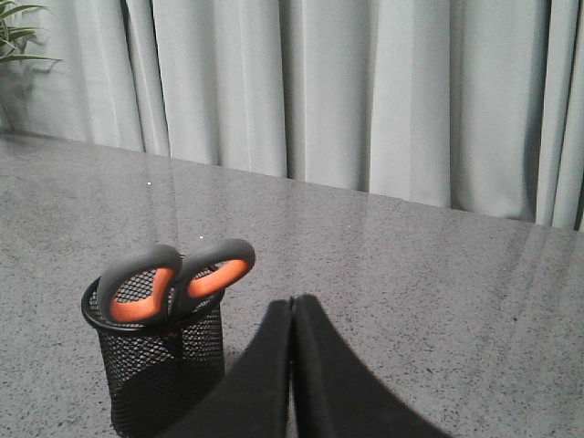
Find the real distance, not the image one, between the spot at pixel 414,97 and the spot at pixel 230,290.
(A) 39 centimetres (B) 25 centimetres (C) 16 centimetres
(A)
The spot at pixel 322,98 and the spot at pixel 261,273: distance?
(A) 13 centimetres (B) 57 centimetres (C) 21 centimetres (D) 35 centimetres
(D)
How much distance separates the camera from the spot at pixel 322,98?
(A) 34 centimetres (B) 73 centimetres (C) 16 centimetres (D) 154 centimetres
(B)
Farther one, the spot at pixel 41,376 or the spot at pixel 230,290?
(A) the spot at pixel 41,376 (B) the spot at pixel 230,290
(B)
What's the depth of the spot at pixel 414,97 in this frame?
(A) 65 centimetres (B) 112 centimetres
(A)
